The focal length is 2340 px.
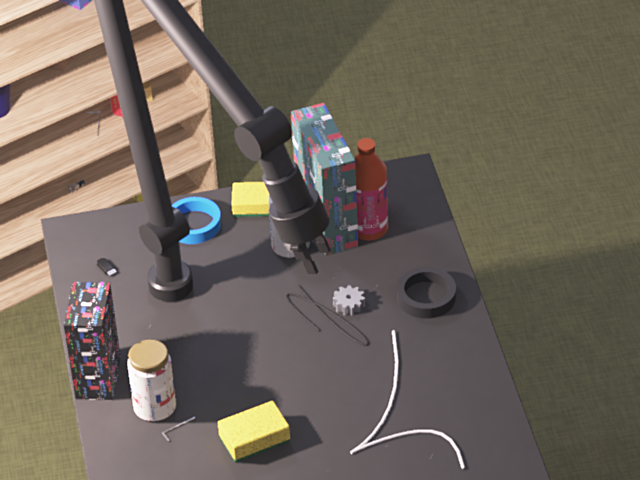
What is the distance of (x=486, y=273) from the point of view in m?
5.084

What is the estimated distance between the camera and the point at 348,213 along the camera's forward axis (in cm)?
403.3

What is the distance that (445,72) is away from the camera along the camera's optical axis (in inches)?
219.60

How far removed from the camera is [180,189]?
5.306 metres

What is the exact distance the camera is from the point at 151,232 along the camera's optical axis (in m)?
3.914

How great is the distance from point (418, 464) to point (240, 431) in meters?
0.289

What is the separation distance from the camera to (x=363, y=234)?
4.100 meters

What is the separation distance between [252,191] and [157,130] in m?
0.889

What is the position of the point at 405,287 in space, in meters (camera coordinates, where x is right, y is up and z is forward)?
(0.146, -0.081, 4.003)

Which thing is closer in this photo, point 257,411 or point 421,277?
point 257,411

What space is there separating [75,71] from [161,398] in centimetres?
132.4

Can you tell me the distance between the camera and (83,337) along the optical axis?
375.7cm

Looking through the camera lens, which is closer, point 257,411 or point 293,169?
point 293,169

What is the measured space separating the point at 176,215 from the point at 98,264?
0.724ft

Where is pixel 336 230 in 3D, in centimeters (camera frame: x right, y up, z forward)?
(2.9, 1.6, 405.1)

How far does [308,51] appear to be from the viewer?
565.4cm

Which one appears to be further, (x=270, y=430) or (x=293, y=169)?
(x=270, y=430)
